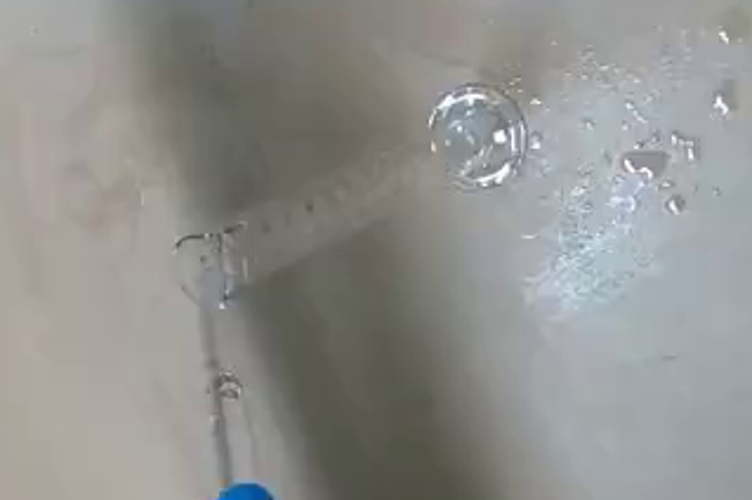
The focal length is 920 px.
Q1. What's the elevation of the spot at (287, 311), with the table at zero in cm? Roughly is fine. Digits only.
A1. 0

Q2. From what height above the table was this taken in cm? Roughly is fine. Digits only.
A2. 48

